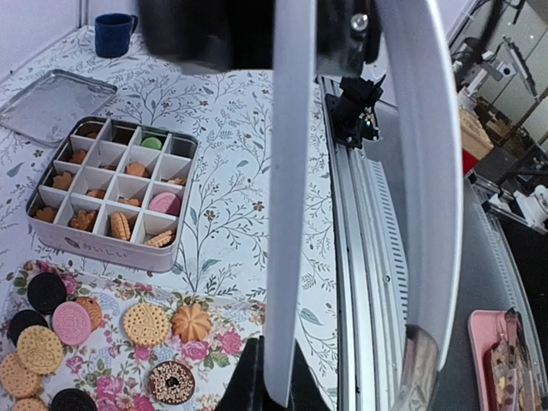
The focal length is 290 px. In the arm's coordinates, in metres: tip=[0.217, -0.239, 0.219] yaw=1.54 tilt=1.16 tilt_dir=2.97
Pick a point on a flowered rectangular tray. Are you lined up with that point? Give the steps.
Flowered rectangular tray: at (105, 367)
Spot straight below the gripper: (205, 381)
Gap right in the picture ≈ -0.101 m
Gap up in the picture ≈ -0.004 m
Picture right, in the arm's axes = (cos(yaw), sin(yaw)) = (cos(1.54), sin(1.54)) = (0.031, 1.000)
Picture up, in the arm's axes = (-sin(yaw), cos(yaw)) = (-1.000, 0.031)
Move = gap right * picture right + gap up * picture up = -0.101 * (0.031, 1.000) + (-0.004) * (-1.000, 0.031) = (0.001, -0.101) m
New position = tip + move = (0.217, -0.239) + (0.001, -0.101) = (0.218, -0.340) m
Length of the move = sqrt(0.001^2 + (-0.101)^2) = 0.101 m
Lined up (within 0.02 m)? 0.101 >= 0.02, so no
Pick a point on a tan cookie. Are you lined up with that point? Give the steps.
Tan cookie: at (145, 320)
Spot straight below the gripper: (205, 381)
Gap right in the picture ≈ -0.067 m
Gap up in the picture ≈ 0.053 m
Picture right, in the arm's axes = (cos(yaw), sin(yaw)) = (cos(1.54), sin(1.54)) = (0.031, 1.000)
Picture up, in the arm's axes = (-sin(yaw), cos(yaw)) = (-1.000, 0.031)
Move = gap right * picture right + gap up * picture up = -0.067 * (0.031, 1.000) + 0.053 * (-1.000, 0.031) = (-0.055, -0.065) m
New position = tip + move = (0.217, -0.239) + (-0.055, -0.065) = (0.162, -0.304) m
Length of the move = sqrt((-0.055)^2 + (-0.065)^2) = 0.085 m
Lined up (within 0.02 m)? 0.085 >= 0.02, so no
